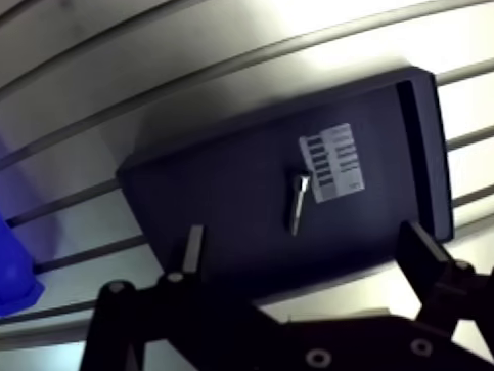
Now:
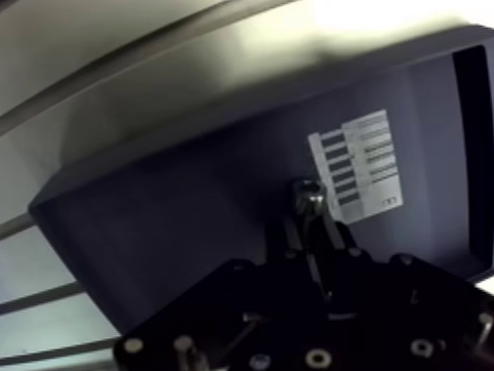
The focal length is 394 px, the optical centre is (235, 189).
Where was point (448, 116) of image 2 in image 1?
[394, 128]
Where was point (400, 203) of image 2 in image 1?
[362, 187]
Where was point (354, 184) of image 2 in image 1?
[329, 172]
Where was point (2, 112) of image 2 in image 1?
[95, 111]
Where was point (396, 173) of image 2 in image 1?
[358, 166]
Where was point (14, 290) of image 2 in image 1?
[80, 245]
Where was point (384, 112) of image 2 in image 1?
[348, 124]
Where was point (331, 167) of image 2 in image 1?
[314, 159]
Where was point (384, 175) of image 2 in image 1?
[349, 167]
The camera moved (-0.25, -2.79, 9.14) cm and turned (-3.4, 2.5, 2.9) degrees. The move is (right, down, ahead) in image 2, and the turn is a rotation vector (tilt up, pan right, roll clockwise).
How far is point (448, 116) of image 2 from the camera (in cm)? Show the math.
Match in image 1: (394, 128)
Lens distortion: too large to triangulate
Depth by eye ≈ 15.6 cm
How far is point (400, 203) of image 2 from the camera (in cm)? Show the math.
Match in image 1: (362, 187)
Lens distortion: too large to triangulate
Depth by eye ≈ 17.7 cm
